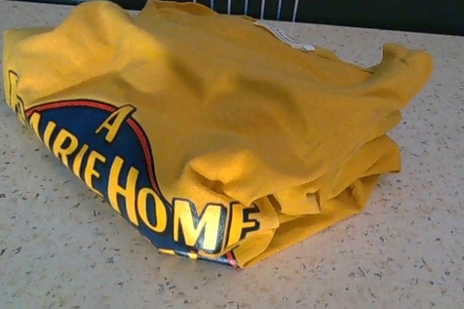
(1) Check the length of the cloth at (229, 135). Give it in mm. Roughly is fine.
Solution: 251 millimetres
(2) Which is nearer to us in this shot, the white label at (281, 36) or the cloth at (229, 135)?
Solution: the cloth
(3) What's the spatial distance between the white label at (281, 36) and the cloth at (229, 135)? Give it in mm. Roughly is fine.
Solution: 104 millimetres
